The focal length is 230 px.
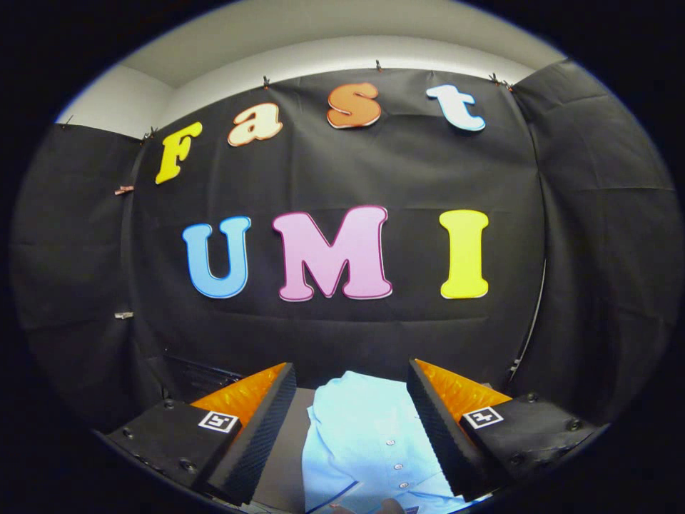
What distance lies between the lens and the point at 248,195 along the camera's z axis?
78.4cm

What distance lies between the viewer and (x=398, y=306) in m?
0.696

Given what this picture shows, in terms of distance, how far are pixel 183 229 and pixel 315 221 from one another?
596 mm

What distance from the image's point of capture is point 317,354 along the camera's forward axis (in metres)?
0.733

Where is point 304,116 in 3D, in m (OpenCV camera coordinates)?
(-0.155, -0.636, 0.759)

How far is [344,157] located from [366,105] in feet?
1.019

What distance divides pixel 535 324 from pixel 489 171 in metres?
0.677

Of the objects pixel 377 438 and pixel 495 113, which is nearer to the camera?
pixel 377 438

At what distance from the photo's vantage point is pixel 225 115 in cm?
81.0

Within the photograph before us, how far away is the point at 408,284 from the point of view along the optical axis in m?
0.694

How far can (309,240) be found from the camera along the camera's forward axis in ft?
2.417

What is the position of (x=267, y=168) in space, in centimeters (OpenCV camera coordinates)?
(-27.8, -37.3, 77.5)

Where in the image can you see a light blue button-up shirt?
(359,442)

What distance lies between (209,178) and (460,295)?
42.29 inches

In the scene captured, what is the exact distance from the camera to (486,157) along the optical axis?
676 mm

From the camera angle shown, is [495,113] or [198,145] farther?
[198,145]

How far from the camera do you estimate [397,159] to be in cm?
72.0

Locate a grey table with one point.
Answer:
(285, 457)

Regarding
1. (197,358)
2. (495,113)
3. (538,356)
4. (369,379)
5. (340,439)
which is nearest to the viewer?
(340,439)
